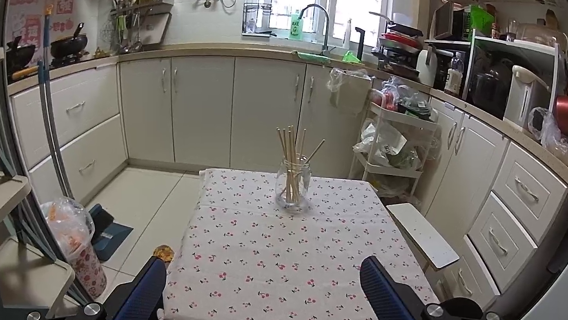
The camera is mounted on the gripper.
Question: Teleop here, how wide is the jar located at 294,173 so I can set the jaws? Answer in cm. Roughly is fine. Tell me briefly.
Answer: Maybe 9 cm.

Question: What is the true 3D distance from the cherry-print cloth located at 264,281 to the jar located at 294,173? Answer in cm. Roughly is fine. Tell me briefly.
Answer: About 27 cm, straight-line.

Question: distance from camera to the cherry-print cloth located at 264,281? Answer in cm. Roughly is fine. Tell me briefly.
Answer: I'd say 42 cm.

